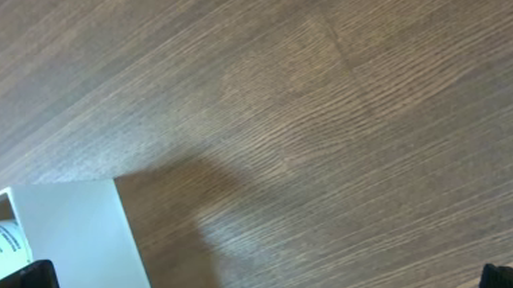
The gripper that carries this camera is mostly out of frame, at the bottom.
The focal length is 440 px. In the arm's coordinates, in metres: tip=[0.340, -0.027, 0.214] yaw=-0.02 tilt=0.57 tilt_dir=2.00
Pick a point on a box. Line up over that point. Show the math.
Box: at (70, 214)
Going straight down, the gripper lands at: (367, 198)
Offset right in the picture ≈ -0.208 m
Offset up in the picture ≈ -0.014 m
Picture right, in the arm's axes = (cos(yaw), sin(yaw)) = (cos(-0.02), sin(-0.02)) = (1.000, -0.020)
Picture up, in the arm's axes = (-sin(yaw), cos(yaw)) = (0.020, 1.000)
Move = offset right · picture right + offset up · picture up = -0.208 · (1.000, -0.020) + (-0.014) · (0.020, 1.000) = (-0.208, -0.010) m
New position = tip + move = (0.340, -0.027) + (-0.208, -0.010) = (0.132, -0.037) m
Distance to move = √((-0.208)² + (-0.010)²) = 0.208 m
Lined up already (within 0.02 m)? 0.208 ≥ 0.02, so no
